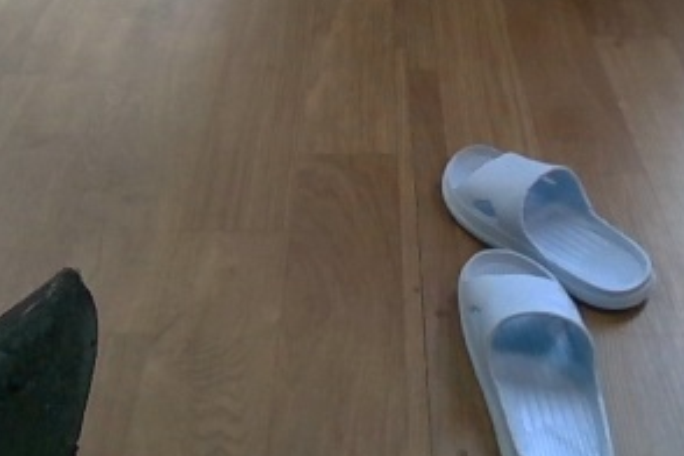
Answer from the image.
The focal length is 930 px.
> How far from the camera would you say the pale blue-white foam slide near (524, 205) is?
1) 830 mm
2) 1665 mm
1
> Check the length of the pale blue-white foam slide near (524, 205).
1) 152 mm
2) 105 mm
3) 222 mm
3
